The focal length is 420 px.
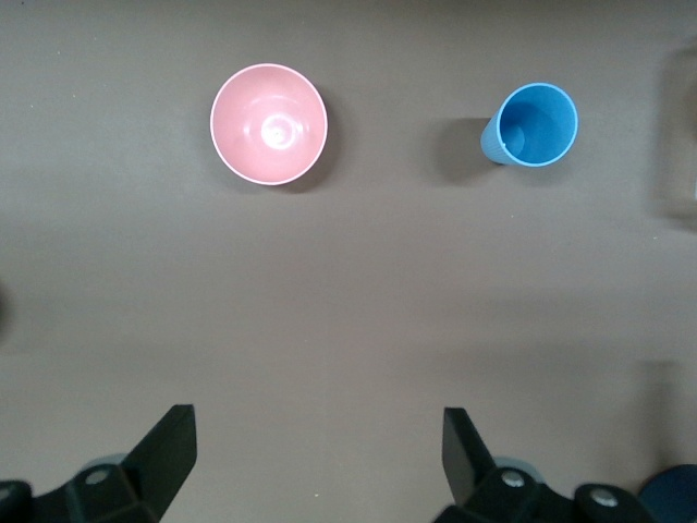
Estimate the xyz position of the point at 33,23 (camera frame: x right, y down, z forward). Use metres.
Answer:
(-0.399, -0.301, 0.526)

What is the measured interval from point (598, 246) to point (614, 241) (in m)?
0.022

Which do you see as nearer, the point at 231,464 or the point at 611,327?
the point at 611,327

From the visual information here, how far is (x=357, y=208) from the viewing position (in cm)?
54.5

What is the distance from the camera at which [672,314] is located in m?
0.553

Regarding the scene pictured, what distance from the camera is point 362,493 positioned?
597mm

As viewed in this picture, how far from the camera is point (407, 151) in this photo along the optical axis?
1.756 ft

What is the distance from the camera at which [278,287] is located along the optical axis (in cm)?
56.0

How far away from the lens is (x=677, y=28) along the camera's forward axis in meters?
0.509

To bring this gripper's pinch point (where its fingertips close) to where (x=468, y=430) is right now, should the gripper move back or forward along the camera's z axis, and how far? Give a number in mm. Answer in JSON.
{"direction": "back", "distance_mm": 35}

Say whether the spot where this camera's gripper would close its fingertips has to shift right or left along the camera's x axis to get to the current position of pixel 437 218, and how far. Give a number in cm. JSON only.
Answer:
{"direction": "right", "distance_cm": 12.2}

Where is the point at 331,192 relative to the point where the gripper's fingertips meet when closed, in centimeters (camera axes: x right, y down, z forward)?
(-1.4, -15.1, 38.0)

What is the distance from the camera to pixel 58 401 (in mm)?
590

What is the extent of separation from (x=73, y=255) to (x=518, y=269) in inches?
23.39

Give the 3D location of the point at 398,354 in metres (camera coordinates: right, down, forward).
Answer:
(0.063, 0.123, 0.569)

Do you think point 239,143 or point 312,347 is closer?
point 239,143

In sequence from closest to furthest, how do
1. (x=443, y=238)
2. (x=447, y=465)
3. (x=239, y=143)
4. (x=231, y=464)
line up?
1. (x=447, y=465)
2. (x=239, y=143)
3. (x=443, y=238)
4. (x=231, y=464)

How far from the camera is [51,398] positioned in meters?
0.590

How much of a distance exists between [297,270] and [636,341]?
1.517ft

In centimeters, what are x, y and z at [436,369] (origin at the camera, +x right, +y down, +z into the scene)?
(11.5, 14.5, 57.1)

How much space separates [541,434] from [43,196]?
0.748 m

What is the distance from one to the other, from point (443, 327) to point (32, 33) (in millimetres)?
646

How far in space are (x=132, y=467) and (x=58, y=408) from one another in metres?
0.615

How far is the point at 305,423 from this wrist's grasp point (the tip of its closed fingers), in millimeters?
454

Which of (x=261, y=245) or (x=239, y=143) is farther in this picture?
(x=261, y=245)

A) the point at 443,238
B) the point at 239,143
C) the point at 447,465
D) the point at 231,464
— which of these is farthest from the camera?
the point at 231,464

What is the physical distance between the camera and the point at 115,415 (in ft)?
1.938
